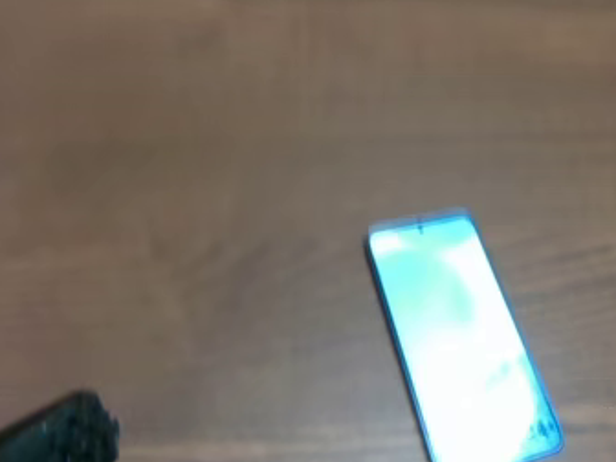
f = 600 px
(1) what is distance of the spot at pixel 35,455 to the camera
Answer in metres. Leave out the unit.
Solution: 0.083
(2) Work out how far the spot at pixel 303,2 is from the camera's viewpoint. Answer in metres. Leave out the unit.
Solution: 0.521
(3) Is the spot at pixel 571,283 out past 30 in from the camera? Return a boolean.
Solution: False
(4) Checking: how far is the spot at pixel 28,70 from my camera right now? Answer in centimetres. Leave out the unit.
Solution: 47.6
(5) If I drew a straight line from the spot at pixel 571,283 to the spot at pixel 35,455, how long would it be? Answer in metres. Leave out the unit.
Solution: 0.361
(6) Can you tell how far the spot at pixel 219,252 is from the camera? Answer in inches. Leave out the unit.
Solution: 15.5
